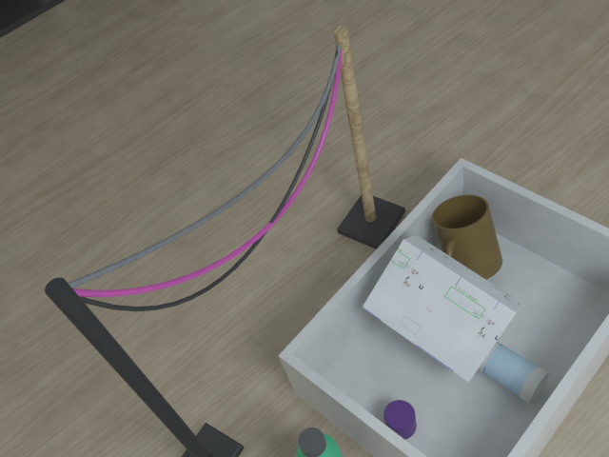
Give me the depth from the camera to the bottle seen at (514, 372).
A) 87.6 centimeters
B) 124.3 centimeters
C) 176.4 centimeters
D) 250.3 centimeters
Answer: A)
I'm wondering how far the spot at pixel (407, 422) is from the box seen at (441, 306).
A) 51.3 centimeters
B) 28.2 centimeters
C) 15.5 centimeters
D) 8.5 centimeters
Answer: C)
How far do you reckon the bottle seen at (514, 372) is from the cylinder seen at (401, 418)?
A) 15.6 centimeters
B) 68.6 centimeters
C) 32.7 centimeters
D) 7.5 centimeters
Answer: A)
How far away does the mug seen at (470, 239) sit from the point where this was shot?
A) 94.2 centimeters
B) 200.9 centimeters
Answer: A)
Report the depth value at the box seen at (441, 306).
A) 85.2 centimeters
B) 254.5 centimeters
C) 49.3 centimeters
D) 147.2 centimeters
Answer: A)
